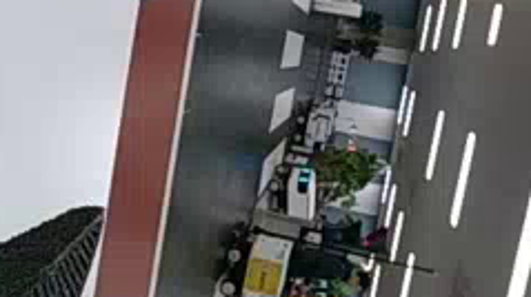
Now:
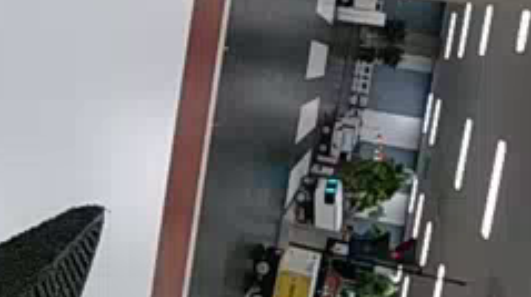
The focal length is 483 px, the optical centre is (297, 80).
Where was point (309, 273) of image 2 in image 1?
[280, 261]
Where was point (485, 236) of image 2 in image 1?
[453, 225]
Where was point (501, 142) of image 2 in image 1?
[471, 134]
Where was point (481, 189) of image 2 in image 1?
[450, 180]
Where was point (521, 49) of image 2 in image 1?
[492, 43]
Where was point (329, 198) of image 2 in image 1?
[303, 187]
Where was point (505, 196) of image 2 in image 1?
[473, 186]
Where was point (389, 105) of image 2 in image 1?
[364, 96]
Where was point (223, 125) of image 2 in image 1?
[195, 112]
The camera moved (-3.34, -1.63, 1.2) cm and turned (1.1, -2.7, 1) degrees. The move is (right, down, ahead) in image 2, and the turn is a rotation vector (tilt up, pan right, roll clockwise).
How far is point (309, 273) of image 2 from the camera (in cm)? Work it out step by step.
Same point in image 1: (280, 261)
Lens distortion: small
With the camera's turn undone = (280, 261) rotated by (-1.1, 2.7, -1) degrees = (306, 272)
Disparity in x = 306 - 309 = -3 px, too small to triangulate
Estimated depth ≈ 516.7 cm
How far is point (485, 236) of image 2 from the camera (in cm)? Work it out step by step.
Same point in image 1: (453, 225)
Lens distortion: small
With the camera's turn undone = (453, 225) rotated by (-1.1, 2.7, -1) degrees = (482, 235)
Disparity in x = 482 - 485 = -3 px, too small to triangulate
Estimated depth ≈ 615.9 cm
